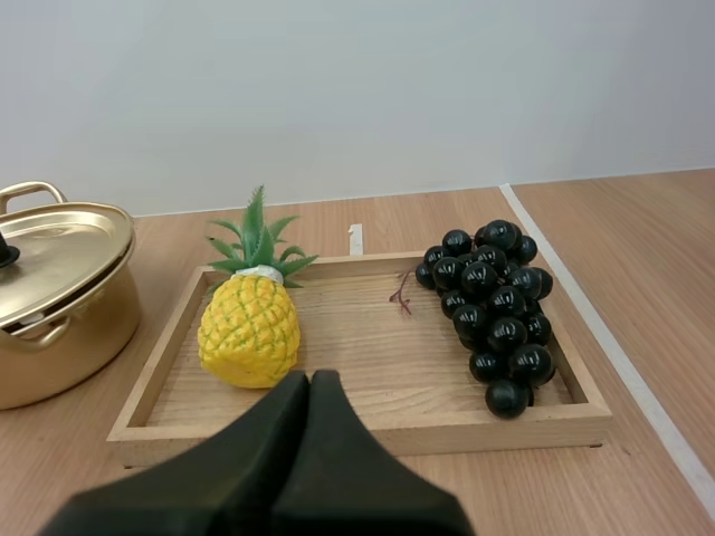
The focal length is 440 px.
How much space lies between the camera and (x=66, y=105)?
423 millimetres

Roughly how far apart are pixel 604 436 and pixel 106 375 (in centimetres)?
31.4

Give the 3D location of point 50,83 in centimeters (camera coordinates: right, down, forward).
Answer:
(-29.6, -18.0, 41.1)

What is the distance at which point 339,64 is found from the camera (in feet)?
1.327

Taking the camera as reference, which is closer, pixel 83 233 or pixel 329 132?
pixel 83 233

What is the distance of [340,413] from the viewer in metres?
0.090

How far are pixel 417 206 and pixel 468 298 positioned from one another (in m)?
0.215

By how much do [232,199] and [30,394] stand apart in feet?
0.901

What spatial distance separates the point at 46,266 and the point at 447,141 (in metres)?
0.365

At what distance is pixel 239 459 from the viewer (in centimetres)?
6.5

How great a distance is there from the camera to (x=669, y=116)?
438 millimetres

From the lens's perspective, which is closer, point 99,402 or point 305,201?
point 99,402

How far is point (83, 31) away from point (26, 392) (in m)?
0.314

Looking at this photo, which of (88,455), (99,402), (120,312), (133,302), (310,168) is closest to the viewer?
(88,455)

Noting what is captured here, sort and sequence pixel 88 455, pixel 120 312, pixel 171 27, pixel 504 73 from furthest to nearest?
pixel 504 73 → pixel 171 27 → pixel 120 312 → pixel 88 455

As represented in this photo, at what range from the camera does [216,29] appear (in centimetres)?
38.6

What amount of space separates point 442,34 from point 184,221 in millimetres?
324

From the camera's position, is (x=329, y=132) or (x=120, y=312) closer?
(x=120, y=312)

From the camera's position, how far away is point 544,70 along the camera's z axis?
0.411 metres

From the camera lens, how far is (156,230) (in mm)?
467

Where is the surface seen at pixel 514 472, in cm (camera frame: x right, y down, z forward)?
(7.8, 10.3, 22.0)

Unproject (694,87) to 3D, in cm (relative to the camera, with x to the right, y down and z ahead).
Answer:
(32.6, -18.0, 42.2)

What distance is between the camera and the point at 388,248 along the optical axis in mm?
399
